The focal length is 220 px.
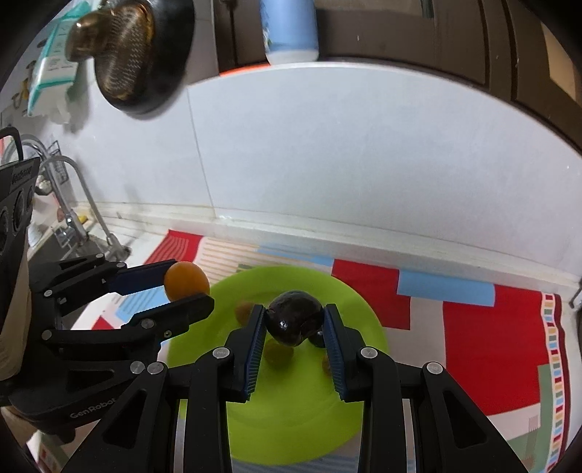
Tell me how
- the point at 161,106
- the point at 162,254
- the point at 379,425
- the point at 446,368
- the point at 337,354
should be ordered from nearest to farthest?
the point at 379,425 → the point at 337,354 → the point at 446,368 → the point at 161,106 → the point at 162,254

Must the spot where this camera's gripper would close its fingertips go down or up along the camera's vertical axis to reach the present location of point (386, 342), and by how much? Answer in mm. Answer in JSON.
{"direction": "down", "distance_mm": 53}

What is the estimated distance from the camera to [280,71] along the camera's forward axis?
0.17 m

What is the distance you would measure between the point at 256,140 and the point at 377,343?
0.828 ft

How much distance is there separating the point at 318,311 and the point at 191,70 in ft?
1.00

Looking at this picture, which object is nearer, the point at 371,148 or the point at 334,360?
the point at 334,360

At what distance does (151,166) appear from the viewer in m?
0.30

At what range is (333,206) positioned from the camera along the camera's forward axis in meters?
0.26

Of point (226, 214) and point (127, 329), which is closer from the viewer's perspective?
point (127, 329)

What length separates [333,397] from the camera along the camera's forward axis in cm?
16.9

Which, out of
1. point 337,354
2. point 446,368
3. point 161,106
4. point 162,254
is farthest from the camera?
point 162,254

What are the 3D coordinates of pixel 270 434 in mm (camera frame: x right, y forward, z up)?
(-20, 141, -156)

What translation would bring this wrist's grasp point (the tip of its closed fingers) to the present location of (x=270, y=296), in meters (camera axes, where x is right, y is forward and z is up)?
(-0.029, 0.129, -0.017)

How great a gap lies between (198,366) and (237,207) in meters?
0.27

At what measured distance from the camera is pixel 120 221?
420mm

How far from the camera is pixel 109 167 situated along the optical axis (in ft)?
1.11

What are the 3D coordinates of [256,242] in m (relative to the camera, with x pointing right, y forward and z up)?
(-0.053, 0.317, 0.011)

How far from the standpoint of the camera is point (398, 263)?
0.26 m

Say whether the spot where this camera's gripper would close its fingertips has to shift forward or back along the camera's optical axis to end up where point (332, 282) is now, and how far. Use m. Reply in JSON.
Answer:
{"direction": "forward", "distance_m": 0.127}

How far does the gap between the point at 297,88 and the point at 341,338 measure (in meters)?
0.22

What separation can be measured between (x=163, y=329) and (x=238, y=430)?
12.5 centimetres

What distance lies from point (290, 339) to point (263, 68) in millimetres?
248

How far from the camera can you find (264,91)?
0.627 ft

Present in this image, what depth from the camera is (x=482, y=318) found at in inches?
8.04

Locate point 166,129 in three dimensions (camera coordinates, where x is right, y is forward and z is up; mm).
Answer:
(-184, 250, 174)

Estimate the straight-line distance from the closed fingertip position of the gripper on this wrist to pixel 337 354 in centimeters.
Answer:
5.3

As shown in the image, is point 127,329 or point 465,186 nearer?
point 127,329
